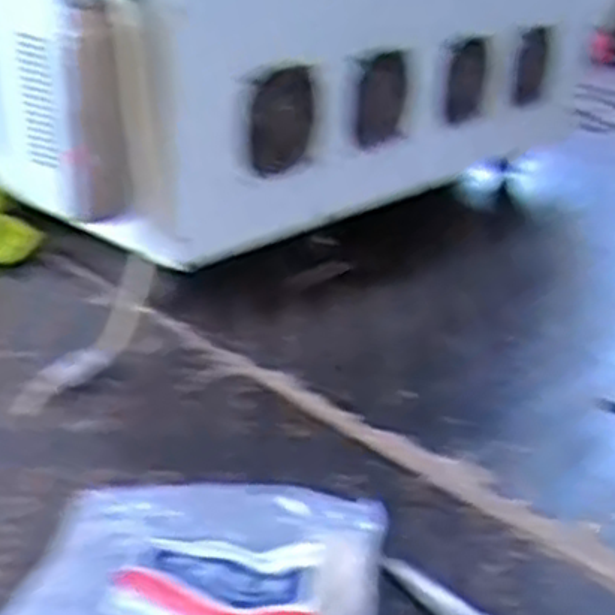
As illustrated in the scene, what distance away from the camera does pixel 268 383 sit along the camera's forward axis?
2.810 feet

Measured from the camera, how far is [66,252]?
1.071 metres

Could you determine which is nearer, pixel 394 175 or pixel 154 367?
pixel 154 367

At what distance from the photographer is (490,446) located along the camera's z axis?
816mm

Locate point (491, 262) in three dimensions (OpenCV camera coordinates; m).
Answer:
(0.242, -0.059, 1.292)

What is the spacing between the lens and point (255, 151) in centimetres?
102.9

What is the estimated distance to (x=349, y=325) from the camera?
0.950m

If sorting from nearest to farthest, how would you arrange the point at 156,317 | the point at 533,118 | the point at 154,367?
the point at 154,367
the point at 156,317
the point at 533,118

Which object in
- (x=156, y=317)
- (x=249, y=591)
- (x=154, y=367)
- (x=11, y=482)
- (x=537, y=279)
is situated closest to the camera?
(x=249, y=591)

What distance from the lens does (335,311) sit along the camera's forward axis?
98.2 cm

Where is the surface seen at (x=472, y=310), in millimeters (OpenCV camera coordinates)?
(181, 3, 1085)

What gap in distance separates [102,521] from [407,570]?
0.677ft

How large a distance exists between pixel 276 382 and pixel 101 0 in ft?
1.180

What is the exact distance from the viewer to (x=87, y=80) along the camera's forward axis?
2.996ft

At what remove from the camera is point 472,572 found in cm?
65.6

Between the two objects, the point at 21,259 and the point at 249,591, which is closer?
the point at 249,591

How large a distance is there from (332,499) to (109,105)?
0.422 m

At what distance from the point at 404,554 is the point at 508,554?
0.070 meters

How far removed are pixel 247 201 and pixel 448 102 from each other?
1.094ft

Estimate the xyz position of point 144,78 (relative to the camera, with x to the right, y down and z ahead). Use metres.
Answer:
(-0.139, -0.196, 0.866)

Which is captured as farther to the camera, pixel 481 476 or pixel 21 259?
pixel 21 259

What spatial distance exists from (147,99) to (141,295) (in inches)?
7.06

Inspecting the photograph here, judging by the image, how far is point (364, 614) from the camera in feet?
1.999
